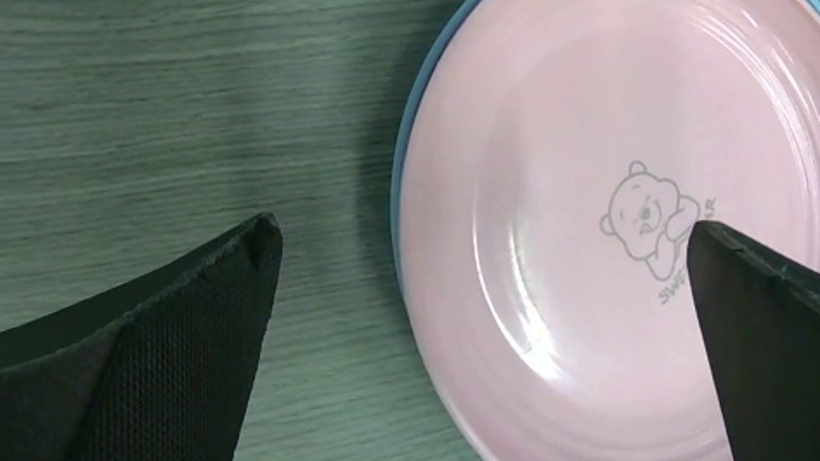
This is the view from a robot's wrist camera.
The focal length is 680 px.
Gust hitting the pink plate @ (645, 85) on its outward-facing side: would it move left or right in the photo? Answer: left
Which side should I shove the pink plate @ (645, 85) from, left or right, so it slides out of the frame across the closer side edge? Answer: left
